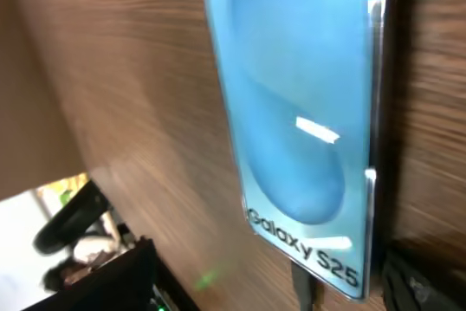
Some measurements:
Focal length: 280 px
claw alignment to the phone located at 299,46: Right 0.008 metres, up 0.066 metres
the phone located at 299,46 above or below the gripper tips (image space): Above
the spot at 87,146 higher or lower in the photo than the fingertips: Higher
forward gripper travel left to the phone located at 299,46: 0.012 metres
